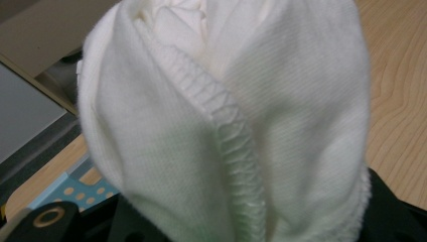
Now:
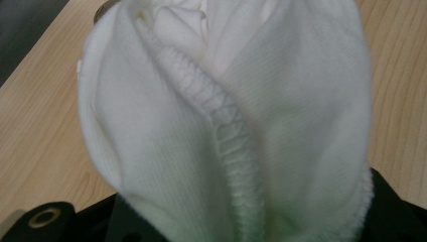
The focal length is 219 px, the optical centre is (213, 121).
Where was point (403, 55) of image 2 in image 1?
out of view
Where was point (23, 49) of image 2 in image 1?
hidden
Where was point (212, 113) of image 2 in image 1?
moved
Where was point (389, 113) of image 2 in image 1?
out of view
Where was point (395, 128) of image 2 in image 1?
out of view
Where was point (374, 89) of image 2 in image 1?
out of view
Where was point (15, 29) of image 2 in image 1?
hidden
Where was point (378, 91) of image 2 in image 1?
out of view
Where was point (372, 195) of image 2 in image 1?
on the gripper
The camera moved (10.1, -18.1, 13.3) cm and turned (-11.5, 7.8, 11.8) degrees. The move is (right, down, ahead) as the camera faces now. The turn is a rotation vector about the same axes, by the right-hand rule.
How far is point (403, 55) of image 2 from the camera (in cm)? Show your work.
In image 1: out of view, so can't triangulate
Estimated depth ≈ 16.2 cm
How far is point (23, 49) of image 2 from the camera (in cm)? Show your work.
In image 1: hidden, so can't triangulate
Estimated depth ≈ 124.5 cm
